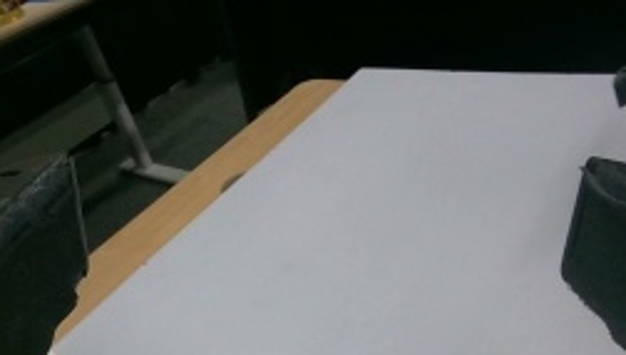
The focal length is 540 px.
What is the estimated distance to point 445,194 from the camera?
0.465 meters

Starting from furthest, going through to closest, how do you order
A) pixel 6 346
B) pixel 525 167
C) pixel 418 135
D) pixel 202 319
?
pixel 418 135, pixel 525 167, pixel 202 319, pixel 6 346

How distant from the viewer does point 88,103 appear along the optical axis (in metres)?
1.836

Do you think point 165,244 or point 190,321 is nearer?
point 190,321

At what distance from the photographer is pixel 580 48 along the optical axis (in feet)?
3.129

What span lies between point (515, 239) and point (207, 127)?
6.334ft

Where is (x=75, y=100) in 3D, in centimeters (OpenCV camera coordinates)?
(-80.4, -26.0, 179.6)

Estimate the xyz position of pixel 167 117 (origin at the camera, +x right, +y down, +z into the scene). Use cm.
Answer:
(-65.6, -26.7, 241.1)

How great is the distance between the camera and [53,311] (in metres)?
0.080

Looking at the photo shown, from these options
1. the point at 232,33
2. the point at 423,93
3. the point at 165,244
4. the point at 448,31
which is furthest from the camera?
the point at 232,33

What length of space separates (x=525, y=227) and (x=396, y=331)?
13.6 centimetres

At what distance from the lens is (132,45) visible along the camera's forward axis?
2.362m

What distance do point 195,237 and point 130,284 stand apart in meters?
0.072

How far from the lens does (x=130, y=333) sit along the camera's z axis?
40.0 cm

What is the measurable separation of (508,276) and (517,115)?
0.753 ft

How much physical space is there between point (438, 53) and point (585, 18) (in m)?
0.303

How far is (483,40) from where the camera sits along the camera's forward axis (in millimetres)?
1075

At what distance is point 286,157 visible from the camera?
579 millimetres

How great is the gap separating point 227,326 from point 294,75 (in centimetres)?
123.3

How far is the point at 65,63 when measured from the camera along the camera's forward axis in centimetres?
199.4

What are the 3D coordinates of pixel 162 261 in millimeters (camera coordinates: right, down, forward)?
(-133, 75, 469)

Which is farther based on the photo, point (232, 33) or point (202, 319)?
point (232, 33)
